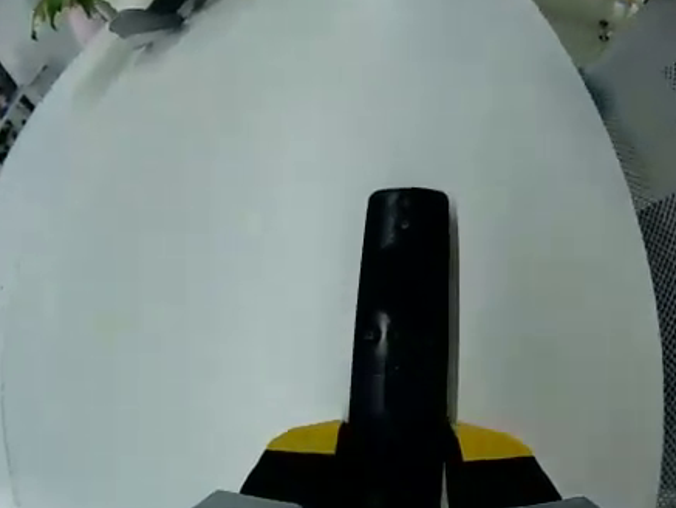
**Of the point at (146, 411) and the point at (450, 39), which is a longer way from the camera?**
The point at (450, 39), it's more distant.

**The point at (568, 353) is how far from the camera?**
116 millimeters from the camera.

**Tell me the distance from the camera to the point at (297, 377).**
Around 143 millimeters.

**I need the actual distance from the point at (331, 47) to the point at (450, 39), not the on-screen one.**
Straight line: 98 millimeters.

**how far is the point at (568, 353) from the point at (297, 377) in real life**
That's roughly 126 millimeters.

**Distance from the point at (390, 154) to the point at (616, 95)?**
Approximately 166 millimeters.

